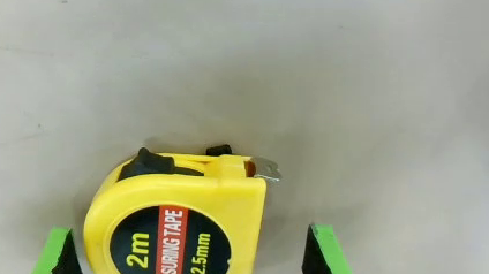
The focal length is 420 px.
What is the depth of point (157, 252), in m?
0.129
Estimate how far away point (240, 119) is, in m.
0.137
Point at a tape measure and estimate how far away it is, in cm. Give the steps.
Location: (171, 228)
Endpoints: (93, 201), (256, 247)
Apparent size = √((256 - 93)² + (247 - 201)²) = 169 px
Physical size ≈ 5.4 cm
Depth = focal length · physical size / apparent size = 420 · 5.4 / 169 = 13.4 cm
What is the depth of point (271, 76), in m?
0.132
